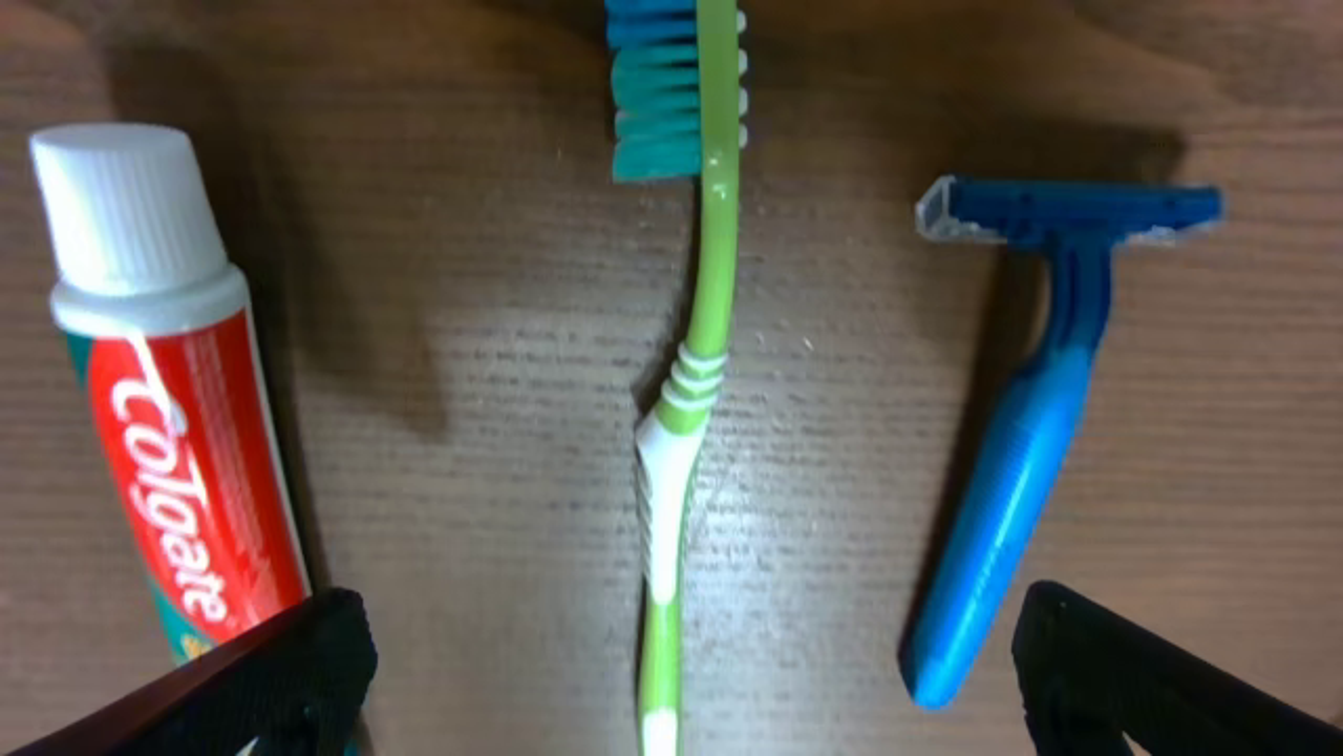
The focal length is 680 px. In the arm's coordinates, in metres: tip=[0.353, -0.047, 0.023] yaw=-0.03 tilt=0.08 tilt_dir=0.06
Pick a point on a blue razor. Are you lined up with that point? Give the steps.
Blue razor: pixel (1025, 484)
Spot straight below the gripper: (661, 516)
Error right in the picture: about 0.060 m
Error up in the picture: about 0.008 m
Picture right, in the arm's axes = (cos(yaw), sin(yaw)) = (cos(-0.03), sin(-0.03)) = (1.000, -0.030)
Picture up, in the arm's axes = (-sin(yaw), cos(yaw)) = (0.030, 1.000)
Move = error right * picture right + error up * picture up = 0.060 * (1.000, -0.030) + 0.008 * (0.030, 1.000) = (0.060, 0.006) m
Target = tip + move = (0.353, -0.047) + (0.060, 0.006) = (0.413, -0.041) m
Length of the move = sqrt(0.060^2 + 0.006^2) = 0.060 m
Lined up (within 0.02 m)? 0.060 >= 0.02, so no
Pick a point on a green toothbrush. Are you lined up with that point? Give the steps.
Green toothbrush: pixel (689, 400)
Spot straight below the gripper: (661, 516)
Error right in the picture: about 0.004 m
Error up in the picture: about 0.021 m
Picture right, in the arm's axes = (cos(yaw), sin(yaw)) = (cos(-0.03), sin(-0.03)) = (1.000, -0.030)
Picture up, in the arm's axes = (-sin(yaw), cos(yaw)) = (0.030, 1.000)
Move = error right * picture right + error up * picture up = 0.004 * (1.000, -0.030) + 0.021 * (0.030, 1.000) = (0.005, 0.021) m
Target = tip + move = (0.353, -0.047) + (0.005, 0.021) = (0.358, -0.026) m
Length of the move = sqrt(0.005^2 + 0.021^2) = 0.022 m
Lined up (within 0.02 m)? 0.022 >= 0.02, so no
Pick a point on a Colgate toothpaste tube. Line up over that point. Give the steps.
Colgate toothpaste tube: pixel (162, 400)
Spot straight below the gripper: (661, 516)
Error right in the picture: about -0.067 m
Error up in the picture: about 0.030 m
Picture right, in the arm's axes = (cos(yaw), sin(yaw)) = (cos(-0.03), sin(-0.03)) = (1.000, -0.030)
Picture up, in the arm's axes = (-sin(yaw), cos(yaw)) = (0.030, 1.000)
Move = error right * picture right + error up * picture up = -0.067 * (1.000, -0.030) + 0.030 * (0.030, 1.000) = (-0.066, 0.032) m
Target = tip + move = (0.353, -0.047) + (-0.066, 0.032) = (0.287, -0.015) m
Length of the move = sqrt((-0.066)^2 + 0.032^2) = 0.073 m
Lined up already (within 0.02 m)? 0.073 >= 0.02, so no
